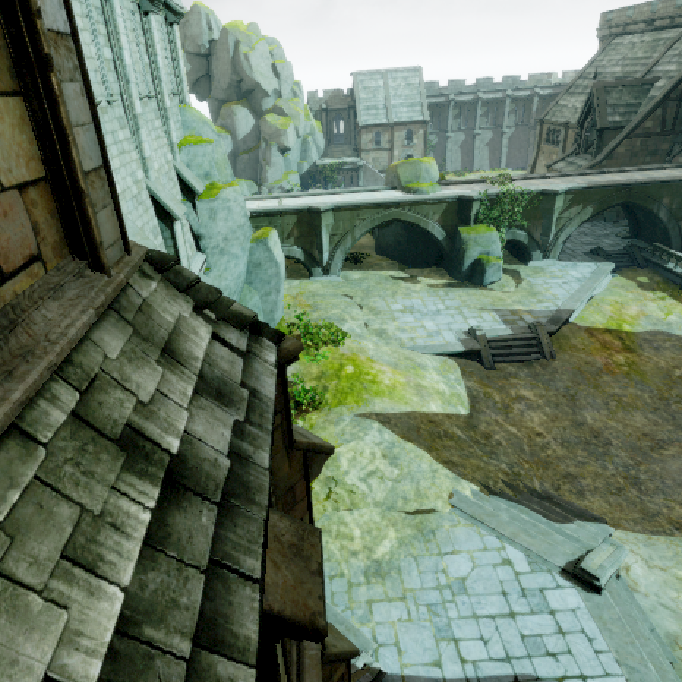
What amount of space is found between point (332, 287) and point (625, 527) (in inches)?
753

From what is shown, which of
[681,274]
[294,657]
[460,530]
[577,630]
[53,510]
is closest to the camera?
[53,510]

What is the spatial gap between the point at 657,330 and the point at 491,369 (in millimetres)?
10579

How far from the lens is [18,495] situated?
2.04 meters

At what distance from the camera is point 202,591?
2565mm

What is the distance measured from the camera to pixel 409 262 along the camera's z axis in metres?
31.8

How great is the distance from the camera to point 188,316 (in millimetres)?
4180

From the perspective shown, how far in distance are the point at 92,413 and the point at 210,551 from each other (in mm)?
1041

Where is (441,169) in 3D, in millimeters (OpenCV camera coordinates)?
(13524, -23736, 63302)

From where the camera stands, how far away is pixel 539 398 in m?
21.0

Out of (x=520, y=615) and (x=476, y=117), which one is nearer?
(x=520, y=615)

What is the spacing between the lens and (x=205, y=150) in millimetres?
16313

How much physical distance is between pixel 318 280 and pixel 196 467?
27798mm

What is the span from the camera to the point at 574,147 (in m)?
39.7

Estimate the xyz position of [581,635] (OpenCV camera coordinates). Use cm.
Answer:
(549, 673, 1197)

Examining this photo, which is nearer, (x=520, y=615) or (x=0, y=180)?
(x=0, y=180)

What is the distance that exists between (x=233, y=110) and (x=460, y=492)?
52435mm

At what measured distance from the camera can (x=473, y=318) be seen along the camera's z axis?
2544cm

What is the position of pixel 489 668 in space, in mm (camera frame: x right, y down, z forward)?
(3223, 7170, 11390)

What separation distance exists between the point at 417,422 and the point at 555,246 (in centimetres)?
1935

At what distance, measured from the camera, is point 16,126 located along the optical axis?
2.67 meters

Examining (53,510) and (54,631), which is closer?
(54,631)

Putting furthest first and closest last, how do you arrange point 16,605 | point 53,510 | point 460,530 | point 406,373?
point 406,373 → point 460,530 → point 53,510 → point 16,605
